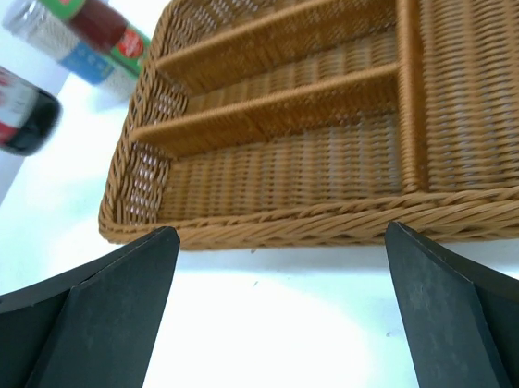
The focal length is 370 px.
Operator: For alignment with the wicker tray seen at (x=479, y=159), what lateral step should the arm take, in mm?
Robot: Right by 123 mm
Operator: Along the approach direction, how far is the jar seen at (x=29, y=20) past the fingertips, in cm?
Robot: 31.4 cm
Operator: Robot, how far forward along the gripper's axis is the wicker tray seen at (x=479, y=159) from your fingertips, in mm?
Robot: 77 mm
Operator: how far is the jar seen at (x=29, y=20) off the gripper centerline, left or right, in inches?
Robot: Left by 11.1 in
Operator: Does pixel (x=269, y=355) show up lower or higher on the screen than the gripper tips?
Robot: Lower
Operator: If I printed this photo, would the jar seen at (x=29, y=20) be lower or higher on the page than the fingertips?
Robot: Higher
